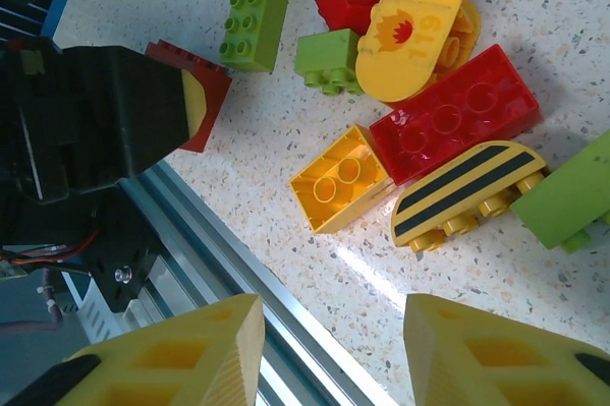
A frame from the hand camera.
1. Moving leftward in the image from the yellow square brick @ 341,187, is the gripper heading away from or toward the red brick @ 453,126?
Away from
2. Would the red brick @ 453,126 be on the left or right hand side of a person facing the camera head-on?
Left
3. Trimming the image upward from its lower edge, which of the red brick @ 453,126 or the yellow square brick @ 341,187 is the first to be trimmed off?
The yellow square brick
